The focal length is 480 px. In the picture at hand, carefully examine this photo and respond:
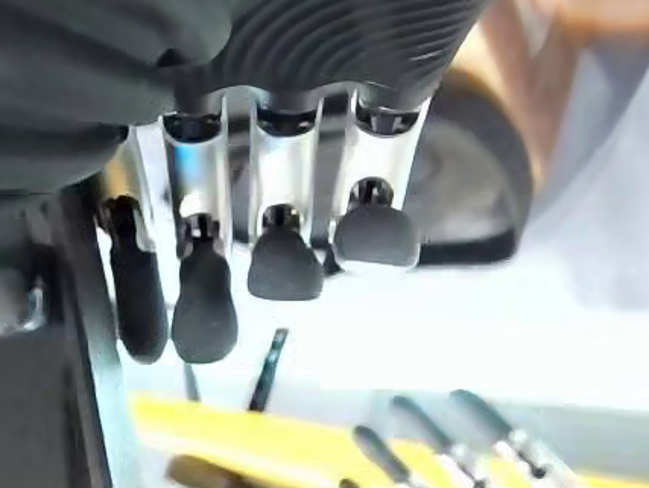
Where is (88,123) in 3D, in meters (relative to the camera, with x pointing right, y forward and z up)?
(-0.028, 0.055, 0.014)

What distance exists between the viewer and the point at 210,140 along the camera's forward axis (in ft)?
0.357

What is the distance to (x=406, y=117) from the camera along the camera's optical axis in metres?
0.105

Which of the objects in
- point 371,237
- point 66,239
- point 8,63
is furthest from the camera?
point 371,237

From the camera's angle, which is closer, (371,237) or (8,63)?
(8,63)

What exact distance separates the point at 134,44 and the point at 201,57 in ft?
0.036

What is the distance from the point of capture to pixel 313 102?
0.329 ft

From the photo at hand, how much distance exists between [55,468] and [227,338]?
0.142 ft

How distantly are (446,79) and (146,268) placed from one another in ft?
0.668

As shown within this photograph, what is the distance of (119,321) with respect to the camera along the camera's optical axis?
8.9cm

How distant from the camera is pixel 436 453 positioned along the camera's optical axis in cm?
24.0

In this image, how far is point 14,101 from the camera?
0.154 feet

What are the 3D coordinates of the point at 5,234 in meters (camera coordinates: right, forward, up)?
(-0.045, 0.063, 0.002)

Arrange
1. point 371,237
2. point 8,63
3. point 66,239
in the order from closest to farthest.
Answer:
point 8,63, point 66,239, point 371,237

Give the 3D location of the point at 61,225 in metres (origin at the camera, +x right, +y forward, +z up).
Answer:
(-0.047, 0.080, 0.003)

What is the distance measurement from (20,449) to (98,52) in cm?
7.1

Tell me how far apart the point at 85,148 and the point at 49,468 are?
0.059 meters

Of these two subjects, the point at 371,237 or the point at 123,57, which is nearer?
the point at 123,57

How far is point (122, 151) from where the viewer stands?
0.308 feet

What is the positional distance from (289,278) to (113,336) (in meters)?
0.047

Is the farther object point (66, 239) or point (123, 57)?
point (66, 239)

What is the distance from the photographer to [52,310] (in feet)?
0.261

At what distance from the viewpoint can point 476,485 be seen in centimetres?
22.9
